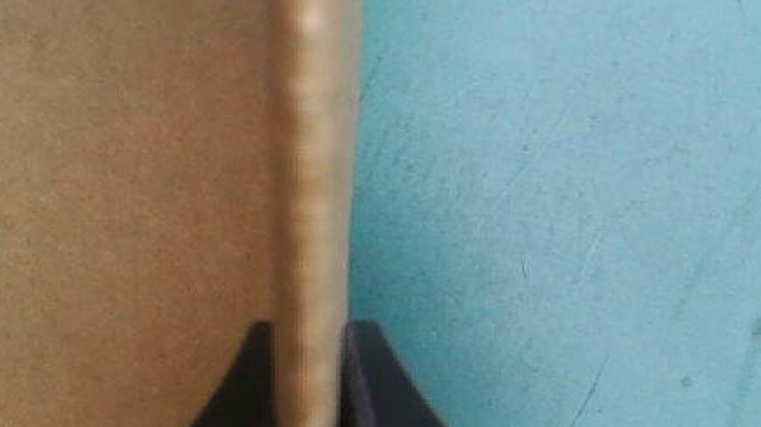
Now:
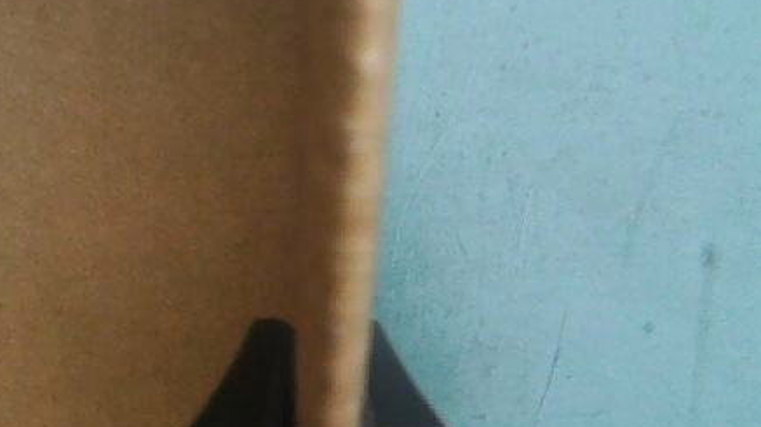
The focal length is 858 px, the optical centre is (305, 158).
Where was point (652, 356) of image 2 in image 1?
[685, 409]
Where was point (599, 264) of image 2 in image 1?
[651, 313]
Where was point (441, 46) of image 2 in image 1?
[539, 87]
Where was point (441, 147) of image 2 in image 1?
[521, 177]
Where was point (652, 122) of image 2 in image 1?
[729, 192]
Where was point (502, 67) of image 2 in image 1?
[593, 115]
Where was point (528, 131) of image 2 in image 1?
[606, 178]
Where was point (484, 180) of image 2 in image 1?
[556, 215]
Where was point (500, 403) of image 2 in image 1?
[530, 419]
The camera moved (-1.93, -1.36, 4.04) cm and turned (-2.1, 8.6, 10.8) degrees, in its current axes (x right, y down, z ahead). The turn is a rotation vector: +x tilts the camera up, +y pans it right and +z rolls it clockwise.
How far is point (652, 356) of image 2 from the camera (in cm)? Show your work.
Match in image 1: (685, 409)
Lens distortion: small
Corrected for the turn = (685, 409) rotated by (2.1, -8.6, -10.8) degrees = (572, 304)
Disparity in x = 572 - 652 = -80 px
Pixels from centre = 572 - 305 = 267 px
Depth = (focal length × move right - pixels from centre × move ahead) / disparity = (858 × (-1.93) - 267 × 4.04) / (-80) = (-1655.94 - 1078.68) / (-80) = -2734.62 / (-80) = 34.2 cm
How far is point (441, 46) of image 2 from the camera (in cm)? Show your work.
Match in image 1: (539, 87)
Lens distortion: small
Corrected for the turn = (539, 87) rotated by (2.1, -8.6, -10.8) degrees = (387, 28)
Disparity in x = 387 - 441 = -54 px
Pixels from centre = 387 - 305 = 82 px
Depth = (focal length × move right - pixels from centre × move ahead) / disparity = (858 × (-1.93) - 82 × 4.04) / (-54) = (-1655.94 - 331.28) / (-54) = -1987.22 / (-54) = 36.8 cm
